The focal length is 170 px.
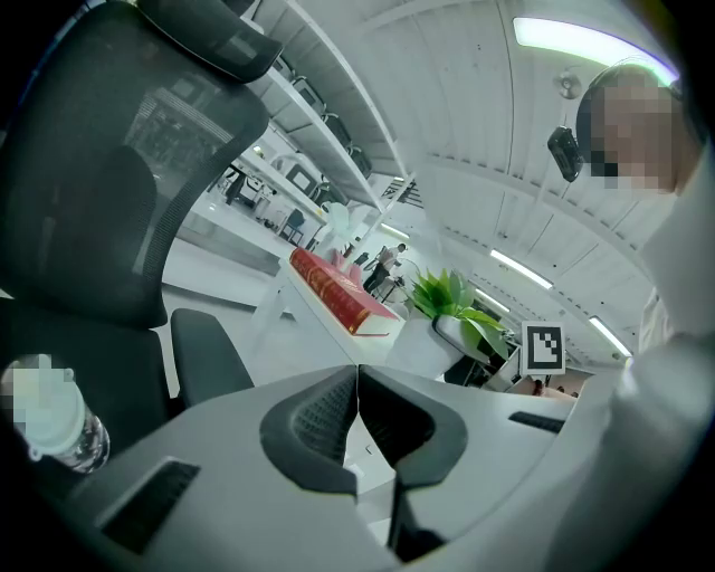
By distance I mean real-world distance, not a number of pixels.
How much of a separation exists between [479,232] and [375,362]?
3.975m

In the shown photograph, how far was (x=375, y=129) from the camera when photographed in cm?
111.1

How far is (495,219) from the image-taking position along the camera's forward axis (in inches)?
93.01

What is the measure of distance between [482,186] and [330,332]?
9.914 ft

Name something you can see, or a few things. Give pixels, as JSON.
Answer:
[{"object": "plant", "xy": [453, 299]}]

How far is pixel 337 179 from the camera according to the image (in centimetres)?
154.0

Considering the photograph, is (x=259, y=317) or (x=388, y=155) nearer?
(x=259, y=317)

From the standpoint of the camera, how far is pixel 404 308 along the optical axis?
7.855 feet

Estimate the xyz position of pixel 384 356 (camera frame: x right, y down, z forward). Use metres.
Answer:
(0.051, 0.131, 0.279)

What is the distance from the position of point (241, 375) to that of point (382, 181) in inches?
89.59

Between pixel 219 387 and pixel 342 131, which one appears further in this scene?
pixel 342 131

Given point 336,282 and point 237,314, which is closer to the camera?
point 336,282

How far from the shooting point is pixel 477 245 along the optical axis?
3364 mm

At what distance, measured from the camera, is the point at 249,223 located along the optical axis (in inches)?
49.29

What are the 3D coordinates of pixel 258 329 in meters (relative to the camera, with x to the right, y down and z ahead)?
(-0.269, 0.131, 0.425)

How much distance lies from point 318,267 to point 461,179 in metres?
3.002

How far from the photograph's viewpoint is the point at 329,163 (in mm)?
1293

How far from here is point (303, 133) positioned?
1.002 meters
